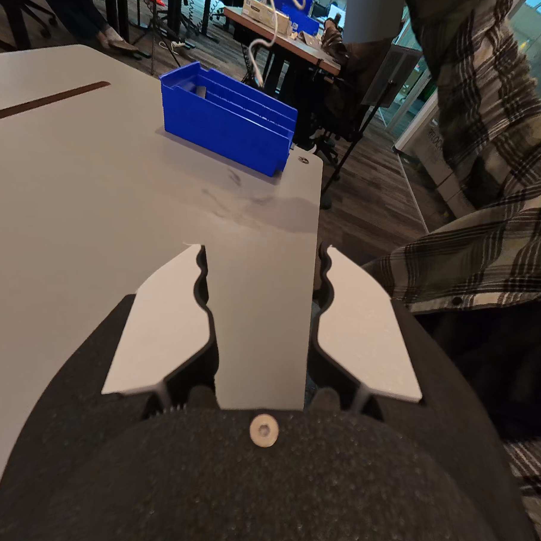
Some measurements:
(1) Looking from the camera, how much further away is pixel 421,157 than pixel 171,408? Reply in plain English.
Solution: By about 335.5 centimeters.
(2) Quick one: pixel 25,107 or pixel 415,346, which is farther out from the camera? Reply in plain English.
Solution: I think pixel 25,107.
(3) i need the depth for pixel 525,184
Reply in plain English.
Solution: The camera is 35.1 centimeters from pixel 525,184.
